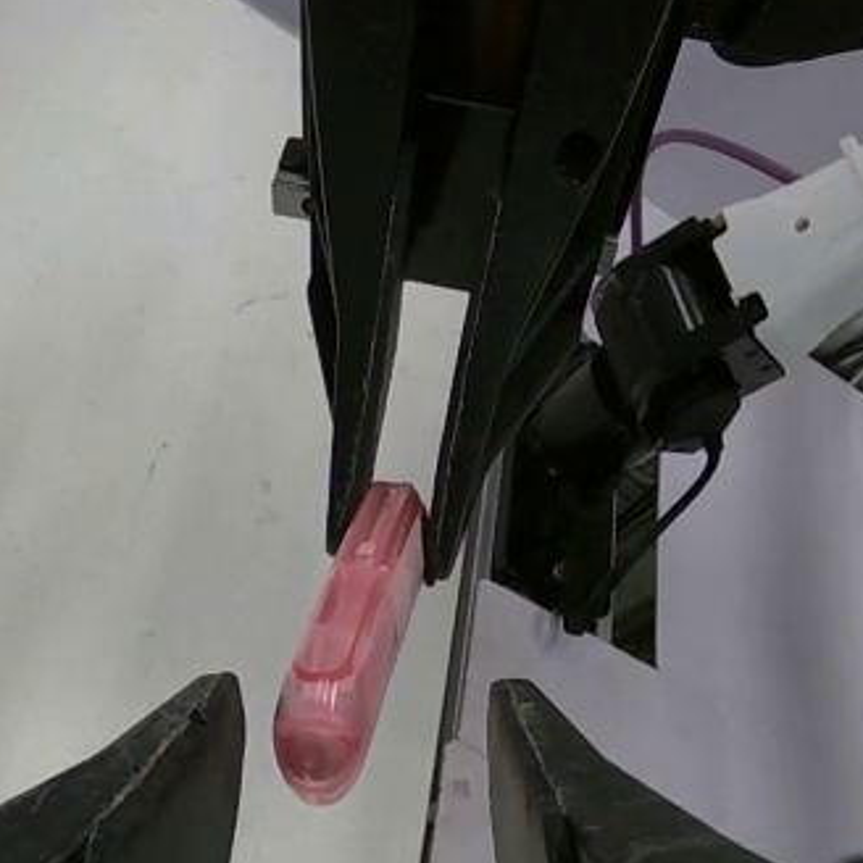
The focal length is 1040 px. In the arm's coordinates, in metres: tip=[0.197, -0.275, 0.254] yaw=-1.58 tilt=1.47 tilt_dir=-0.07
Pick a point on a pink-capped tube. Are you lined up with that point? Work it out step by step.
Pink-capped tube: at (332, 690)
Going straight down, the gripper lands at: (353, 705)
Error right in the image ≈ -0.004 m
Error up in the image ≈ 0.002 m
Image right, in the arm's axes = (cos(yaw), sin(yaw)) = (cos(-1.58), sin(-1.58)) = (-0.009, -1.000)
Image up, in the arm's axes = (-sin(yaw), cos(yaw)) = (1.000, -0.009)
Move = error right × image right + error up × image up = -0.004 × (-0.009, -1.000) + 0.002 × (1.000, -0.009) = (0.002, 0.004) m
Goal = tip + move = (0.197, -0.275) + (0.002, 0.004) = (0.199, -0.271) m
Distance to move = √(0.002² + 0.004²) = 0.004 m
Lined up (within 0.02 m)? 0.004 < 0.02, so yes
